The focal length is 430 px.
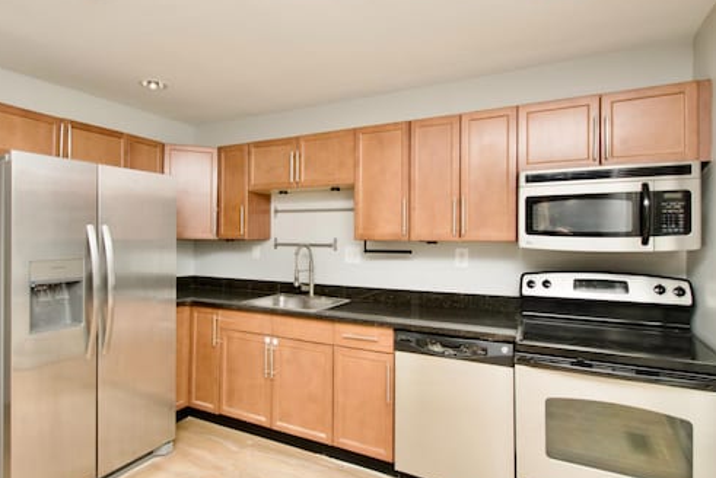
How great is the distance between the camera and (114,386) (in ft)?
7.76

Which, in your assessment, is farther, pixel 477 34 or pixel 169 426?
pixel 169 426

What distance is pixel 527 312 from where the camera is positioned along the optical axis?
2.71 metres

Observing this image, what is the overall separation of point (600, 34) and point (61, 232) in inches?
117

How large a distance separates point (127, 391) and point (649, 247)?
287cm

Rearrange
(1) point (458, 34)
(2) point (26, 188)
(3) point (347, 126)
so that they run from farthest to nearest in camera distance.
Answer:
1. (3) point (347, 126)
2. (1) point (458, 34)
3. (2) point (26, 188)

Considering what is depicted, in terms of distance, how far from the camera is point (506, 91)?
2.84 metres

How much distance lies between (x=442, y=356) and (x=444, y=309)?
60cm

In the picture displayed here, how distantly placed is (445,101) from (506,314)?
1472mm

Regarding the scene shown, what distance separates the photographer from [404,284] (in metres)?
3.18

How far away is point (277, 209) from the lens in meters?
3.66

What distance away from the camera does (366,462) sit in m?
2.68

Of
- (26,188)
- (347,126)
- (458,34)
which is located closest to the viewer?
(26,188)

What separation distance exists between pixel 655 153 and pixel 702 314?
806mm

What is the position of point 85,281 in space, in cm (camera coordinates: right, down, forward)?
(-146, 23, 218)

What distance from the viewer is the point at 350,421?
2669 millimetres

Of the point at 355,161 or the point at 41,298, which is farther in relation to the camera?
the point at 355,161

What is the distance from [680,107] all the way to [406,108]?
5.07 ft

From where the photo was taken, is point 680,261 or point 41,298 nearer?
point 41,298

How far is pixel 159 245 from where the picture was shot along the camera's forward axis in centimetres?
262

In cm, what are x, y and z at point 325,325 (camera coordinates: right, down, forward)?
(-21, 54, 271)

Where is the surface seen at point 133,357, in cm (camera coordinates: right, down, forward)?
(-134, 71, 247)

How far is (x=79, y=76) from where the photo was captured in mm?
2657
